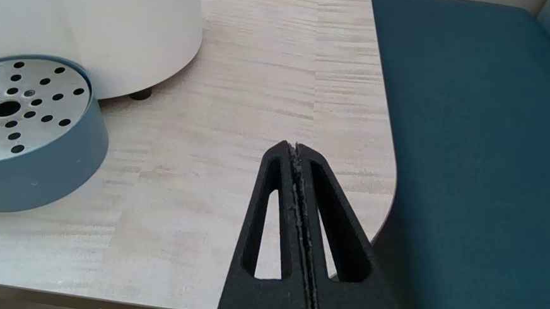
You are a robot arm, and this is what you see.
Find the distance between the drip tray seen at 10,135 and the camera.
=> 25.6 centimeters or so.
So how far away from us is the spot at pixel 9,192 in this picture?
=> I'd estimate 25.7 centimeters.
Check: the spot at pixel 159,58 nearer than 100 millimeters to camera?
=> no
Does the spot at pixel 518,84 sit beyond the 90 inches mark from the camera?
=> no
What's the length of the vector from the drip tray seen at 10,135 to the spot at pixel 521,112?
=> Straight line: 93.7 centimeters.
